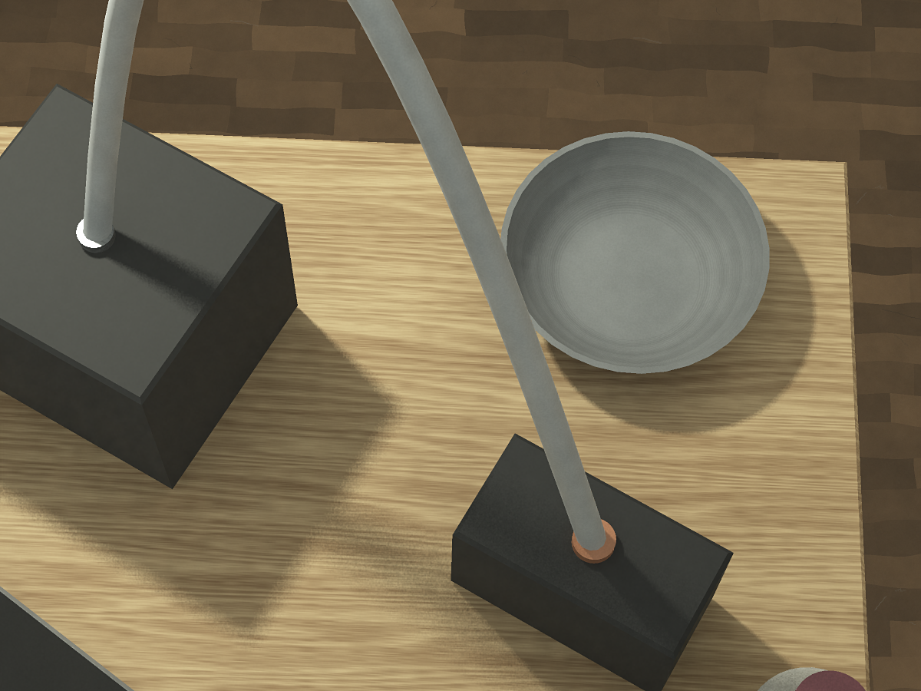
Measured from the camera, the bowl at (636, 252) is 37 in away.
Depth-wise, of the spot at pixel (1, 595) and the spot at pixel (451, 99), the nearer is the spot at pixel (1, 595).
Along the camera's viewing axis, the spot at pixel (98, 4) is 73 in out.
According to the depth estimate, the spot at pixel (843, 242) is 38 in from the camera.
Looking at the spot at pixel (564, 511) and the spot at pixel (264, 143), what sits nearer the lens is the spot at pixel (564, 511).
